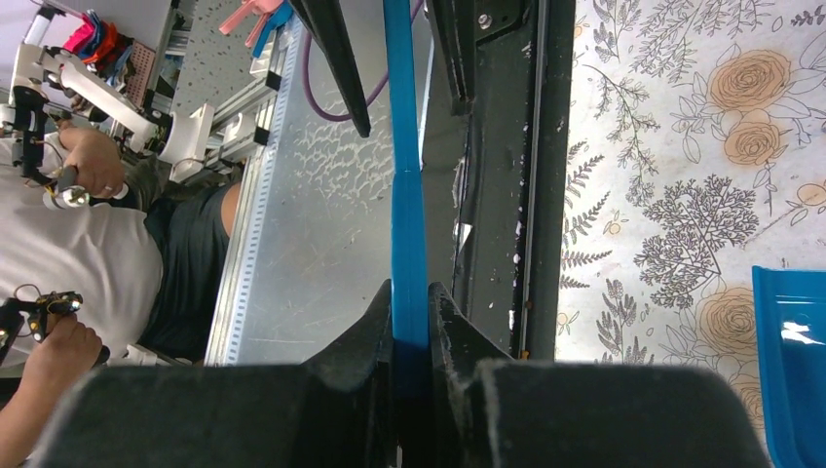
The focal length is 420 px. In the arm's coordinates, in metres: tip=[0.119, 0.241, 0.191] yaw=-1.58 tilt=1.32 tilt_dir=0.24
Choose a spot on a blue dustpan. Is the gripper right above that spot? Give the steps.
Blue dustpan: pixel (790, 292)
Where the gripper would land: (611, 335)
Error right in the picture ≈ 0.096 m
Error up in the picture ≈ 0.014 m
Picture right, in the arm's axes = (cos(yaw), sin(yaw)) = (cos(-1.58), sin(-1.58)) = (-0.009, -1.000)
Picture up, in the arm's axes = (-sin(yaw), cos(yaw)) = (1.000, -0.009)
Move = error right × picture right + error up × picture up = 0.096 × (-0.009, -1.000) + 0.014 × (1.000, -0.009) = (0.013, -0.096) m
Goal = tip + move = (0.119, 0.241) + (0.013, -0.096) = (0.132, 0.145) m
Length of the move = √(0.013² + (-0.096)²) = 0.097 m
Lined up (within 0.02 m)? 0.097 ≥ 0.02, so no
